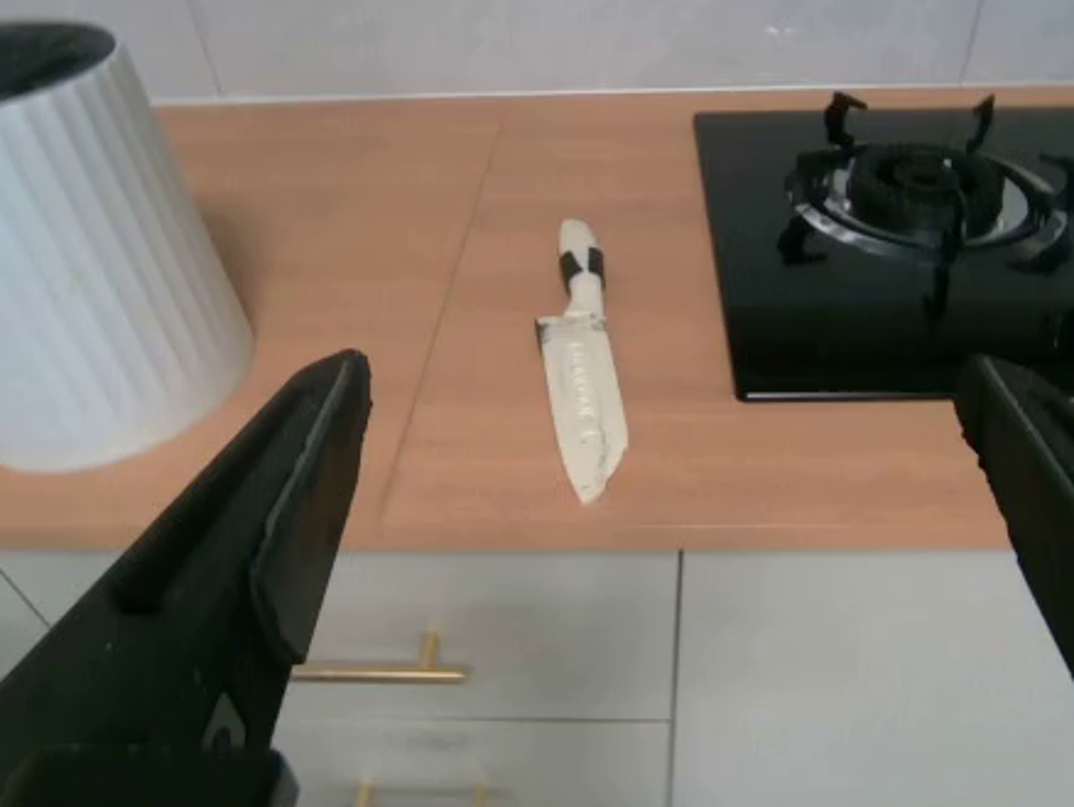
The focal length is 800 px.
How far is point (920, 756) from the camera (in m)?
0.624
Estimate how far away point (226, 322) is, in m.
0.472
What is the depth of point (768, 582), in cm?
44.2
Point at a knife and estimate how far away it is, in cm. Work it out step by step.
Pixel: (582, 393)
Edges: (541, 366), (614, 356)
Apparent size = √((614 − 541)² + (366 − 356)²) = 74 px
Real size ≈ 4.4 cm
Depth = focal length × real size / apparent size = 800 × 4.4 / 74 = 47.6 cm
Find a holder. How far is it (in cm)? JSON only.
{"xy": [35, 234], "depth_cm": 36.2}
